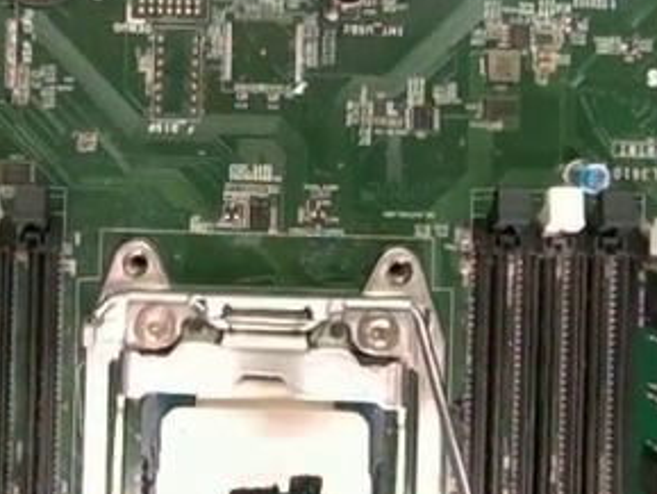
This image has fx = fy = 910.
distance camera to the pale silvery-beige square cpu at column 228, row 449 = 18.7 centimetres
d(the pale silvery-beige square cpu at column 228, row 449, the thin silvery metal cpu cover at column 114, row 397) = 2.6 centimetres
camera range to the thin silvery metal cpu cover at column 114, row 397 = 18.9 centimetres
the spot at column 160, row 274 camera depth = 19.0 centimetres
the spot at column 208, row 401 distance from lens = 18.8 centimetres
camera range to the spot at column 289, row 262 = 19.4 centimetres
